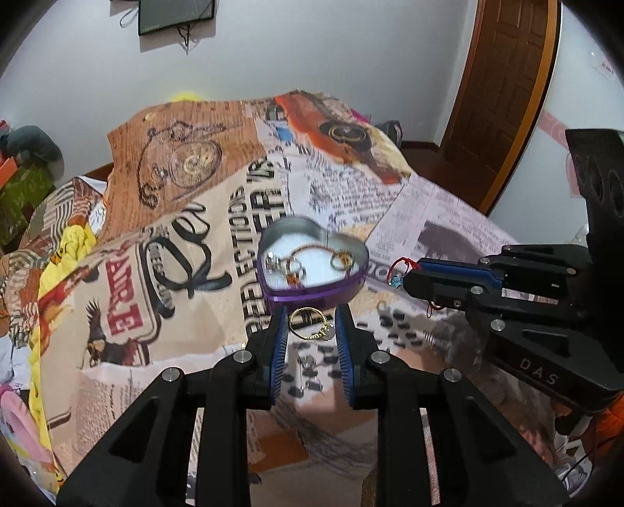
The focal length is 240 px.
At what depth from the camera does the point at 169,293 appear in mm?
216

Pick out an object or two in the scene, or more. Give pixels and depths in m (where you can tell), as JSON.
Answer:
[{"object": "heart-shaped purple tin", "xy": [312, 268], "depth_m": 0.206}, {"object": "stone", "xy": [328, 331]}, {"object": "gold ring", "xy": [342, 259]}, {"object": "red cord bracelet", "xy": [307, 249]}, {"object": "newspaper-print bedspread", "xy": [203, 242], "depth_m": 0.259}, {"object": "silver ring", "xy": [272, 263]}]

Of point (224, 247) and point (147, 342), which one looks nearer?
point (147, 342)

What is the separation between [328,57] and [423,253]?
4.763 ft

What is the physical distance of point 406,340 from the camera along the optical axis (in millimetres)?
177

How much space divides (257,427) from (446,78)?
2.35 m

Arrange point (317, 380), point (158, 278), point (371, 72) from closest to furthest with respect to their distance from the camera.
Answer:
1. point (317, 380)
2. point (158, 278)
3. point (371, 72)

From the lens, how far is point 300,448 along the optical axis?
0.11 m

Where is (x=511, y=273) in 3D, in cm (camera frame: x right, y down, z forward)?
(12.1, 1.4, 10.9)

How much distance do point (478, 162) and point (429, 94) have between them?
69.1 centimetres

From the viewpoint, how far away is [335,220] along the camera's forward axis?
0.29 metres

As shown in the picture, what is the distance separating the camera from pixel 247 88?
1105 mm

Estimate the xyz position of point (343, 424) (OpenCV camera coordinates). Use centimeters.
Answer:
(2.0, 11.2, 12.4)

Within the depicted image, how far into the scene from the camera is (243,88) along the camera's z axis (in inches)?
43.13

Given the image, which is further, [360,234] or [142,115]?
[142,115]

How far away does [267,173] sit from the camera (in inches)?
13.34

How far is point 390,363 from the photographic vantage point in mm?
75

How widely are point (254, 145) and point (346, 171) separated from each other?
8.59 inches
